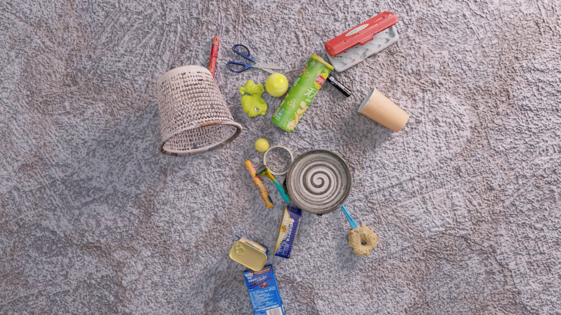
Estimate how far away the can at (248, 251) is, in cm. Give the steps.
Edge pixels: (232, 244), (265, 262)
True size parallel to the image plane ≈ 10.6 cm
Apparent size = sqrt((265 - 232)^2 + (262 - 244)^2) = 38 px
Focal length ≈ 400 px
Depth = focal length * true size / apparent size = 400 * 10.6 / 38 = 111.6 cm
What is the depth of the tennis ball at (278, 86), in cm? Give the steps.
Edge pixels: (276, 72), (276, 97)
True size parallel to the image plane ≈ 6.8 cm
Apparent size = 97 - 72 = 25 px
Depth = focal length * true size / apparent size = 400 * 6.8 / 25 = 108.8 cm
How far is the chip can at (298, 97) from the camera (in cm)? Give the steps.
Edge pixels: (323, 59), (279, 127)
True size parallel to the image plane ≈ 22.3 cm
Apparent size = sqrt((323 - 279)^2 + (127 - 59)^2) = 81 px
Depth = focal length * true size / apparent size = 400 * 22.3 / 81 = 110.1 cm
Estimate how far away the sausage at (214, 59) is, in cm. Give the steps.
Edge pixels: (216, 35), (211, 74)
True size parallel to the image plane ≈ 11.3 cm
Apparent size = sqrt((216 - 211)^2 + (74 - 35)^2) = 39 px
Depth = focal length * true size / apparent size = 400 * 11.3 / 39 = 115.9 cm
